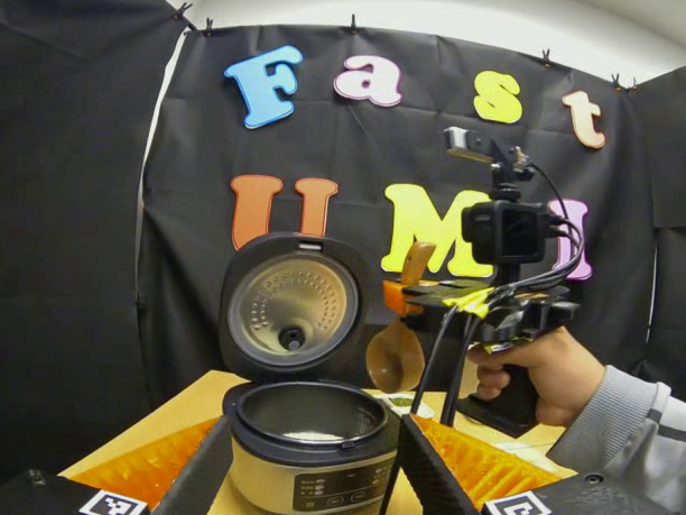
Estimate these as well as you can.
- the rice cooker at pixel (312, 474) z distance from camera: 30.8 cm
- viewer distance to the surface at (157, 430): 49.7 cm
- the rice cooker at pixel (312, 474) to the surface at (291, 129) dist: 98.7 cm
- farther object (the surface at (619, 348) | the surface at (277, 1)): The surface at (277, 1)
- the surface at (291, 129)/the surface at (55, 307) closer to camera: The surface at (55, 307)
